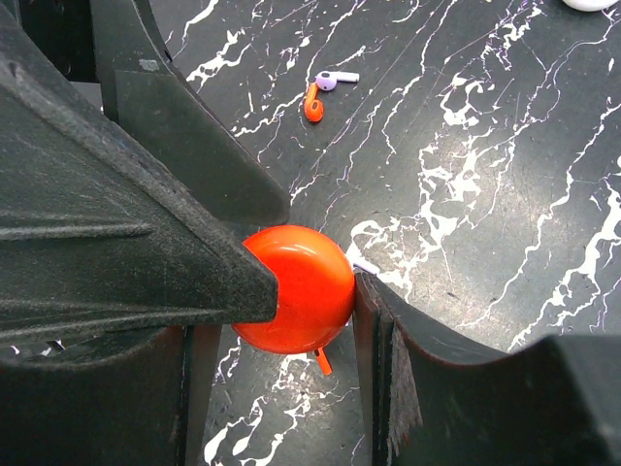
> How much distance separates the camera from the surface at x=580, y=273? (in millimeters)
253 millimeters.
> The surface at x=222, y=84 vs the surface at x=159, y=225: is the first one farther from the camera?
Yes.
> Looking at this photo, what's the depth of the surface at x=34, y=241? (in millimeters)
78 millimeters.
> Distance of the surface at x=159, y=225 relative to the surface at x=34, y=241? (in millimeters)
25 millimeters.
